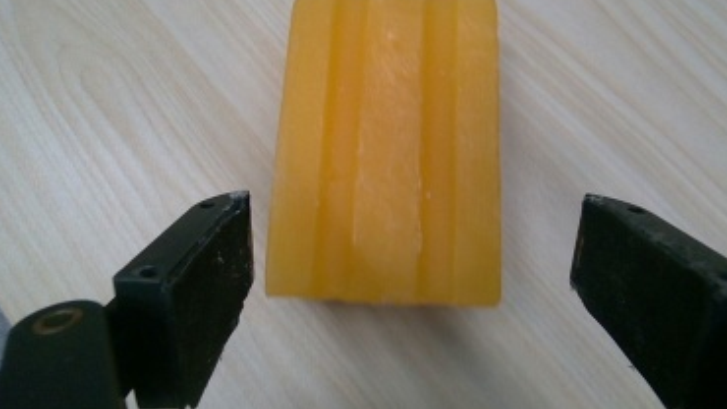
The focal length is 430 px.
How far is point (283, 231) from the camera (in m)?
0.126
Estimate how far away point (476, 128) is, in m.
0.134
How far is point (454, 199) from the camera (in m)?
0.129
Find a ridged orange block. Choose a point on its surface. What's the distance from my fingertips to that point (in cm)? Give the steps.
Where the fingertips would meet: pixel (404, 207), depth ≈ 11.2 cm
Ridged orange block: pixel (384, 236), depth ≈ 12.7 cm
Ahead = object depth - fingertip depth = 12.7 - 11.2 = 1.5 cm
Right of the fingertips ≈ -0.5 cm
Down from the fingertips ≈ 1.0 cm
Total distance = √(ahead² + right² + down²) = √(1.5² + (-0.5)² + 1.0²) = 1.9 cm
